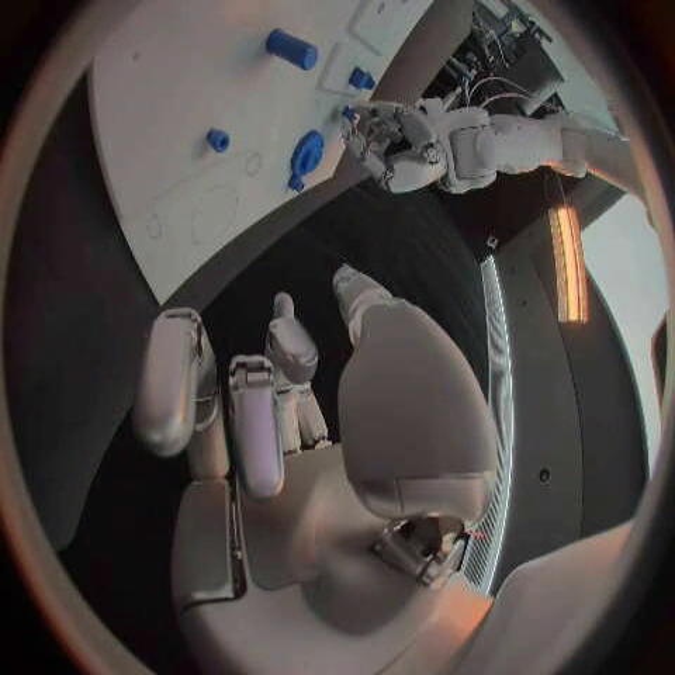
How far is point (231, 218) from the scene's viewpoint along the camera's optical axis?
20.1 centimetres

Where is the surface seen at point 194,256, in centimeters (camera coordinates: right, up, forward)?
(-16.2, 7.6, 18.1)

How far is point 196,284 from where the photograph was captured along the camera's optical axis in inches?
9.16

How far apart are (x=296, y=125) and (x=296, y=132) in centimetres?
1.1

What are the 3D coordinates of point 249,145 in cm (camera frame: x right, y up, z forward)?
(-8.4, 15.5, 14.3)

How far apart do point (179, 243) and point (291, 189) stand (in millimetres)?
184

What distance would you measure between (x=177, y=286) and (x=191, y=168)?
0.392ft

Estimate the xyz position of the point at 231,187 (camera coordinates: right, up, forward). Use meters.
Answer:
(-0.110, 0.130, 0.164)

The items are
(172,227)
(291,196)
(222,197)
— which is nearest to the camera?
(172,227)

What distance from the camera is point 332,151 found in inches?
11.70

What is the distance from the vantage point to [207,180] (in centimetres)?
13.0

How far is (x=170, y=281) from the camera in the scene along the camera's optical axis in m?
0.16

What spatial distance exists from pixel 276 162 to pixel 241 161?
0.209ft

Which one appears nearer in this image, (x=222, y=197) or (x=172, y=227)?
(x=172, y=227)

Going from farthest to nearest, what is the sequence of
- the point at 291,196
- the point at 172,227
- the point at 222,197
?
the point at 291,196
the point at 222,197
the point at 172,227

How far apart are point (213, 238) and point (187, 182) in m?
0.09

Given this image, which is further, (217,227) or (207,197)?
(217,227)

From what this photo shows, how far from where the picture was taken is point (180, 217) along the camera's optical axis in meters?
0.13

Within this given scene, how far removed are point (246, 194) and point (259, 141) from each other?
6.0 cm

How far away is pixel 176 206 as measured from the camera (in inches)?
4.58

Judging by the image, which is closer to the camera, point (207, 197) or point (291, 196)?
point (207, 197)

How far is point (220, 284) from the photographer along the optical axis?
0.970 ft

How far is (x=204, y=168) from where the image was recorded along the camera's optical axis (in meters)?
0.12
